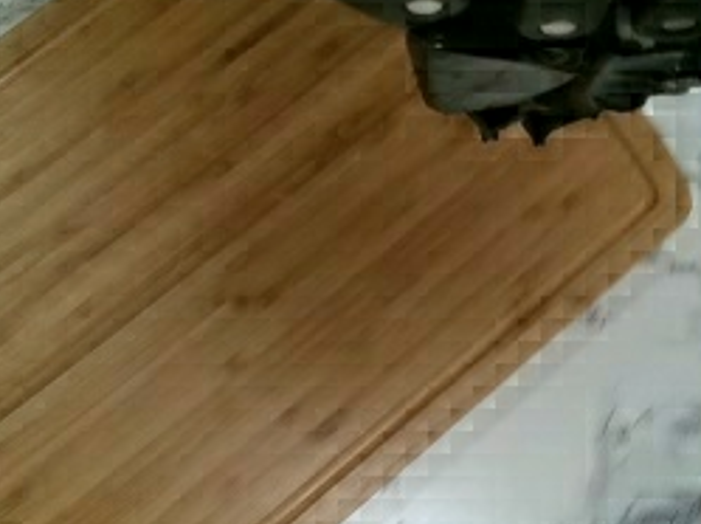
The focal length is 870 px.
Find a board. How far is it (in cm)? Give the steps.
Location: (164, 277)
Edge pixels: (15, 28), (367, 497)
Size in the image = √((367 - 15)² + (497 - 28)²) = 586 px
True size ≈ 29.6 cm
Distance from the camera = focal length × true size / size in the image = 870 × 29.6 / 586 = 43.9 cm
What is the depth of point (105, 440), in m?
0.40
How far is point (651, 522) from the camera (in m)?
0.41
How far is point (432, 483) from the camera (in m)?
0.41
